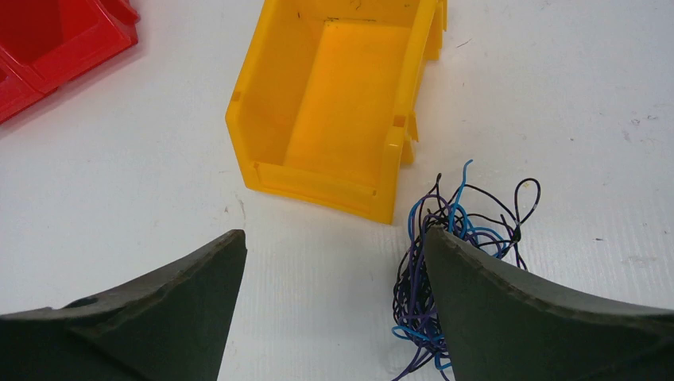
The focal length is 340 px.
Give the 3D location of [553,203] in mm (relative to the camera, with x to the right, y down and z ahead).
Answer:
(151, 7, 238)

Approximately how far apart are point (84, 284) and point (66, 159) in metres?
0.145

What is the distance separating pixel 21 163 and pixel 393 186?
0.444 m

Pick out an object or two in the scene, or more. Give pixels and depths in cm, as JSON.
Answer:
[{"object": "yellow bin", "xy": [342, 103], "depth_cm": 29.8}]

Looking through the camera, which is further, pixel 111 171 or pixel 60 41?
pixel 60 41

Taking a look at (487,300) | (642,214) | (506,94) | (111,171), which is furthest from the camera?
(111,171)

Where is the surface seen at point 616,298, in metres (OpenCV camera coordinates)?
(0.179, 0.067, 0.218)

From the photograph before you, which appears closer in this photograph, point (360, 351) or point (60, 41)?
point (360, 351)

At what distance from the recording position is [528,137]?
252 millimetres

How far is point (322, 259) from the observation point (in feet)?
0.908

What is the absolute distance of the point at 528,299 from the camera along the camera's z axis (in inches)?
2.82

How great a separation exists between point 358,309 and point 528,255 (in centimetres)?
12.7

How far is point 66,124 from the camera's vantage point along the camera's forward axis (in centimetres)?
39.1

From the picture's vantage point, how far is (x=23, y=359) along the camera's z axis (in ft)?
0.158

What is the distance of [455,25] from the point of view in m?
0.285

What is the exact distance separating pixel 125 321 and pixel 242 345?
0.791 ft

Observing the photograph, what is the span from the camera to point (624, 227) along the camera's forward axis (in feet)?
0.735

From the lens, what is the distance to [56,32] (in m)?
0.409
